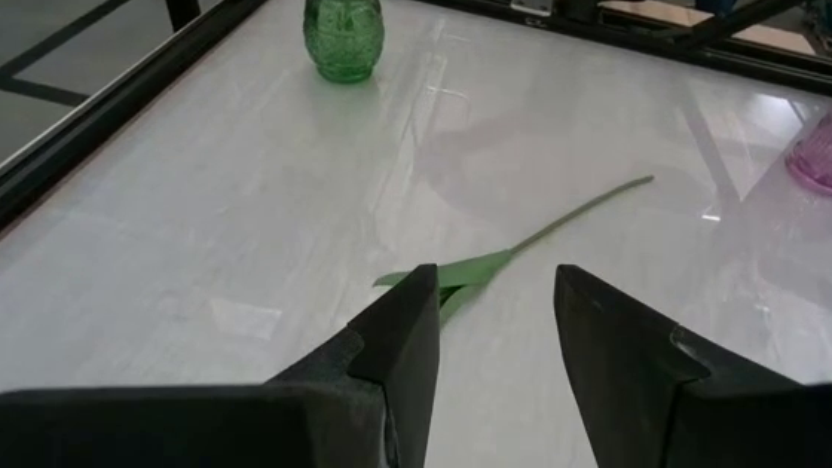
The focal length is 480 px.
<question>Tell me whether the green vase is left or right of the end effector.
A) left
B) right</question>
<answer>A)</answer>
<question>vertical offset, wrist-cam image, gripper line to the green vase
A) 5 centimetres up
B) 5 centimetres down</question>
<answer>A)</answer>
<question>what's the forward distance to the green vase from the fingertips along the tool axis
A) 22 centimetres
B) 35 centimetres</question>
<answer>B)</answer>
